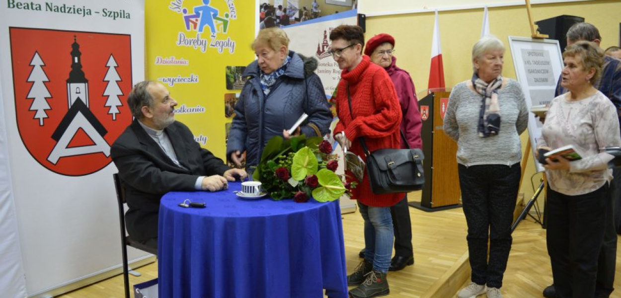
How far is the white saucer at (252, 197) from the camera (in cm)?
211.5
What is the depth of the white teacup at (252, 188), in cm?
209.6
